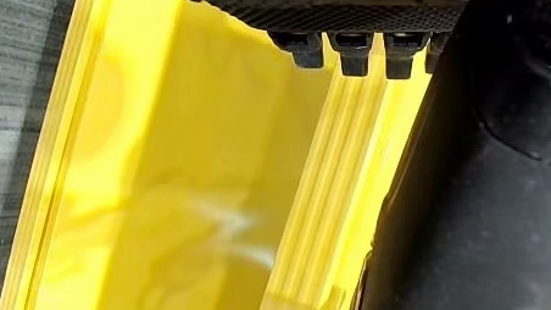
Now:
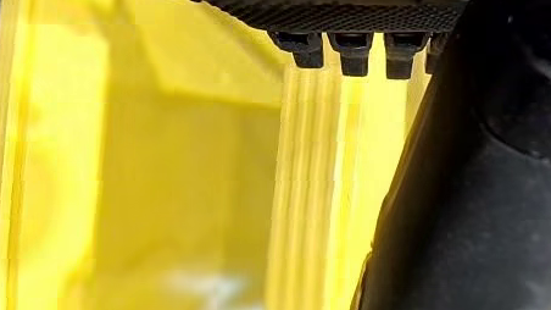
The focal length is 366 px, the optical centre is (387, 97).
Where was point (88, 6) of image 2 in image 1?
out of view
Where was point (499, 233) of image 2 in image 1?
on the gripper
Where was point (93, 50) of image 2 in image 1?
out of view
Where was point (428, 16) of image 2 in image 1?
on the gripper
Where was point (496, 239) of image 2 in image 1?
on the gripper
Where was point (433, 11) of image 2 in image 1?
on the gripper
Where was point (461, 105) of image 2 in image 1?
on the gripper
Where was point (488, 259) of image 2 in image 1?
on the gripper
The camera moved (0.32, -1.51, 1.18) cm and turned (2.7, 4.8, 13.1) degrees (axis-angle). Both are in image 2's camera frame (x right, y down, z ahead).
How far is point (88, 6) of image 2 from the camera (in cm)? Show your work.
Match in image 1: out of view, so can't triangulate
Depth by eye ≈ 41.5 cm
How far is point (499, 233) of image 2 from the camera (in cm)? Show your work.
Match in image 1: it moves with the camera, so can't triangulate
Depth by eye ≈ 6.5 cm
